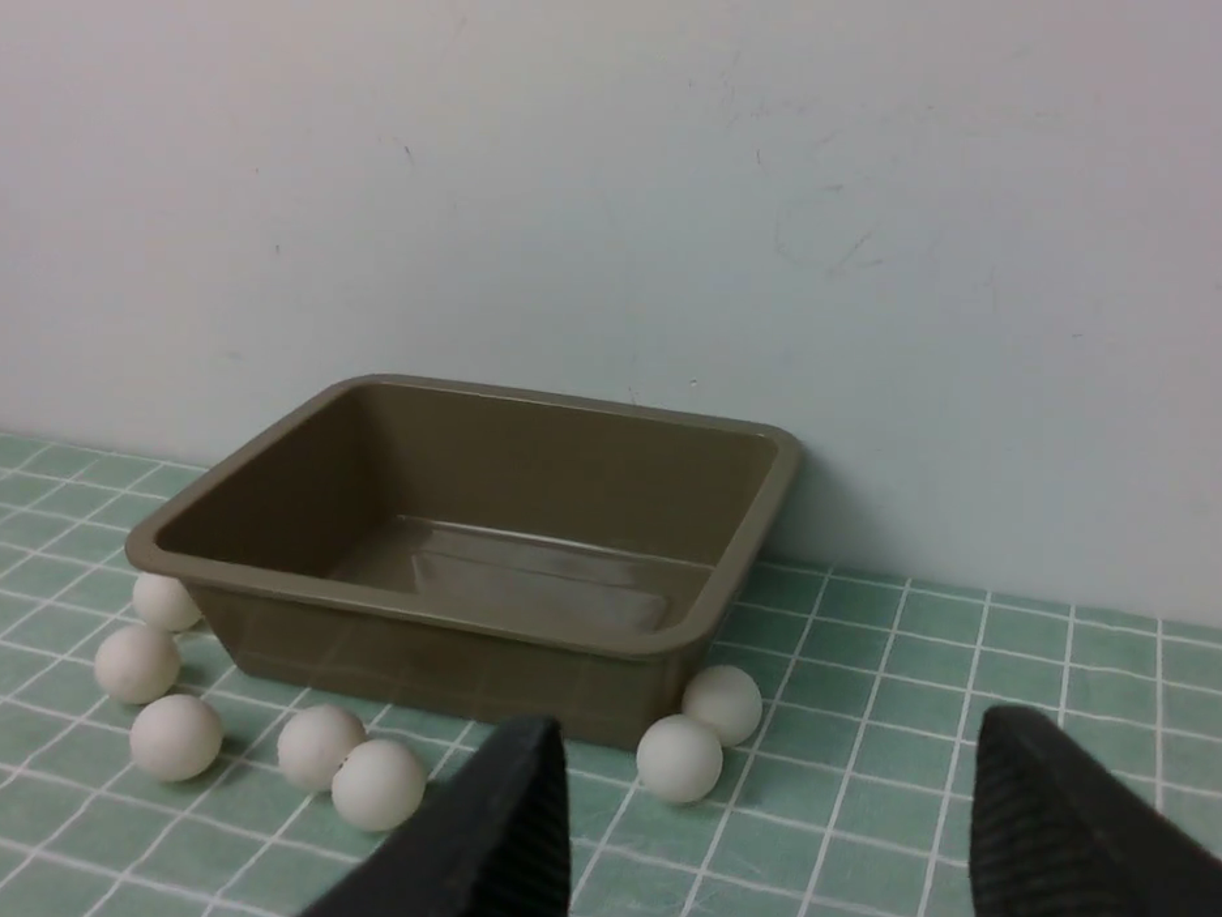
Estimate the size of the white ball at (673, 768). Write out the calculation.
Real span ≈ 4.0 cm
Endpoints: (659, 798), (698, 721)
Apparent span = √((698 − 659)² + (798 − 721)²) = 86 px
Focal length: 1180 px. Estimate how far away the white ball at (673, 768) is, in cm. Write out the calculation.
Depth = focal length × real span / apparent span = 1180 × 4.0 / 86 = 54.9 cm
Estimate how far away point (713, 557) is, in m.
0.736
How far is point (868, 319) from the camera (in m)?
0.658
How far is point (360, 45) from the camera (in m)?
0.659
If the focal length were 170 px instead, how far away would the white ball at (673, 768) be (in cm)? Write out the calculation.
Depth = focal length × real span / apparent span = 170 × 4.0 / 86 = 7.9 cm
